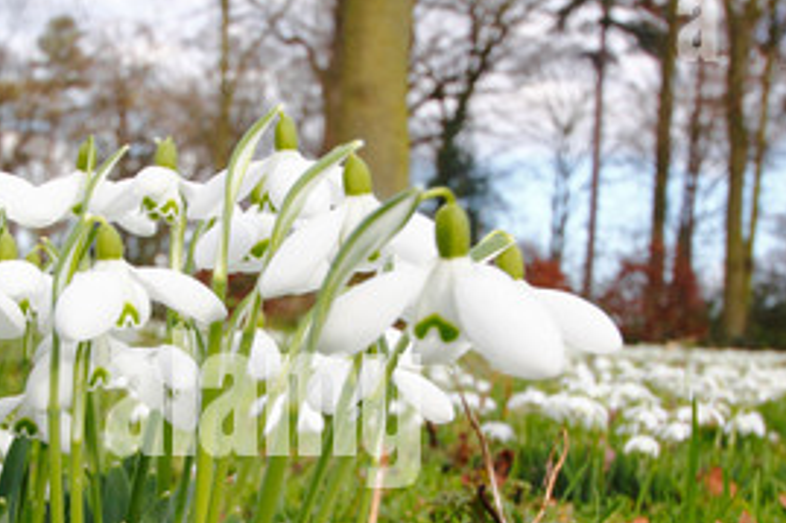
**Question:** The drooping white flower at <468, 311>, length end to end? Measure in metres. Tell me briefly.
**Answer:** Tip to tip, the drooping white flower at <468, 311> measures about 0.043 metres.

